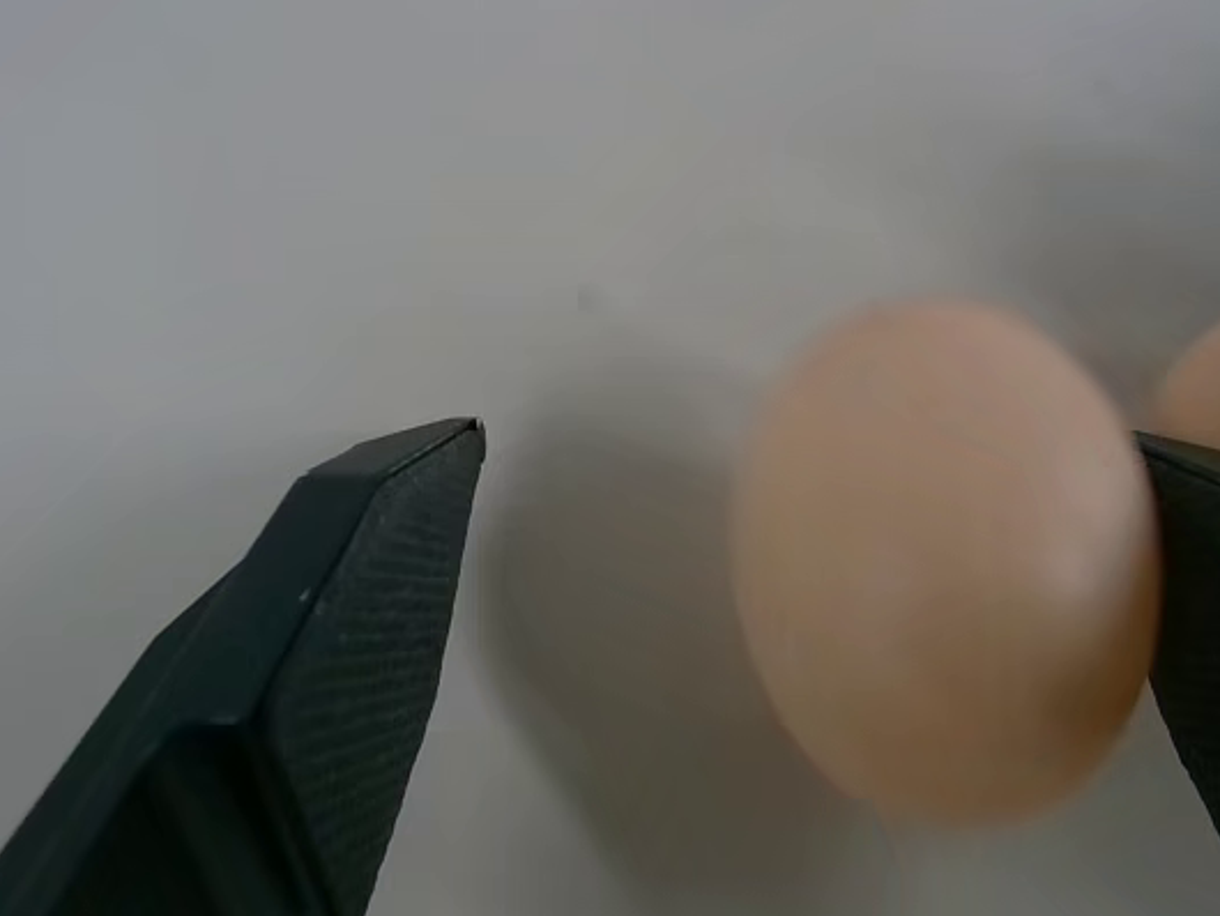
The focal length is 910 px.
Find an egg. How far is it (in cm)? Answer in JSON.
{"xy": [947, 555], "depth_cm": 7.4}
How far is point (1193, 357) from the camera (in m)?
0.104
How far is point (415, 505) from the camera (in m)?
0.081
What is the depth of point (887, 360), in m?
0.086
